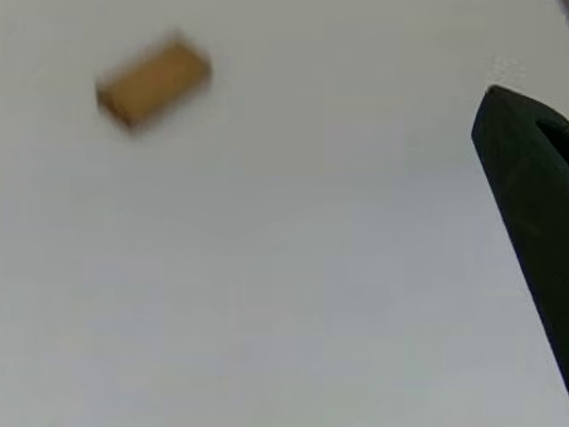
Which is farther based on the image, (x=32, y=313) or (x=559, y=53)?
(x=559, y=53)

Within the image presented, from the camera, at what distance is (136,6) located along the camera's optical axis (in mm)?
495

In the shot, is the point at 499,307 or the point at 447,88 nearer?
the point at 499,307

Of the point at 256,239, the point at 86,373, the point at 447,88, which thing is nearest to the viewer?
the point at 86,373

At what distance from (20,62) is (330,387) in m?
0.247

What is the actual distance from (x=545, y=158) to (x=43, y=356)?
0.296 meters

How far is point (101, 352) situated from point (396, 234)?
0.164m

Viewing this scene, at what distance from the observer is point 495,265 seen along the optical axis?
0.444 metres

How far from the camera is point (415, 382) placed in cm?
39.9

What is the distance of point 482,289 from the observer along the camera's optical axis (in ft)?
1.423

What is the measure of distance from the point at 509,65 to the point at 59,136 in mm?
272

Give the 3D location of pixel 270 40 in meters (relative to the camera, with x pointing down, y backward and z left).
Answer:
(-0.105, -0.499, 0.010)

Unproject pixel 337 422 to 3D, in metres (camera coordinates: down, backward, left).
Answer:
(0.092, -0.380, -0.020)

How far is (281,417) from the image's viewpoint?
37.6 cm

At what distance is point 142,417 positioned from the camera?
0.361 m

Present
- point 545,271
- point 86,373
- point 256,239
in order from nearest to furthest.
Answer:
point 545,271 → point 86,373 → point 256,239

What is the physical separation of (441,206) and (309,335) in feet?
0.355

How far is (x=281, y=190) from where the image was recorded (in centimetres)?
44.2

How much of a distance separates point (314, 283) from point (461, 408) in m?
0.084

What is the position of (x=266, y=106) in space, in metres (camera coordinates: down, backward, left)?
(-0.061, -0.471, 0.012)

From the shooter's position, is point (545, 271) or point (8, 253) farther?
point (8, 253)

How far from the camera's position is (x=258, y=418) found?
37.3cm

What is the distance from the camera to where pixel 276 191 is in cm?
44.1
